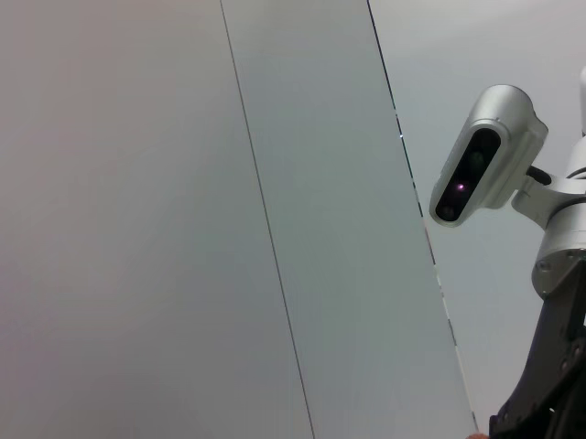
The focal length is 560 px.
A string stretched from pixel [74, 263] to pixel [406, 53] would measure 74.5 cm.
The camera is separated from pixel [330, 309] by 70.2 cm.
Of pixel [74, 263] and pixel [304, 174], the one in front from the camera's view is pixel [74, 263].
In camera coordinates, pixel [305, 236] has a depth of 70.2 cm.
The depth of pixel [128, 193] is 50.8 cm.
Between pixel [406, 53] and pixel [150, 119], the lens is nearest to pixel [150, 119].
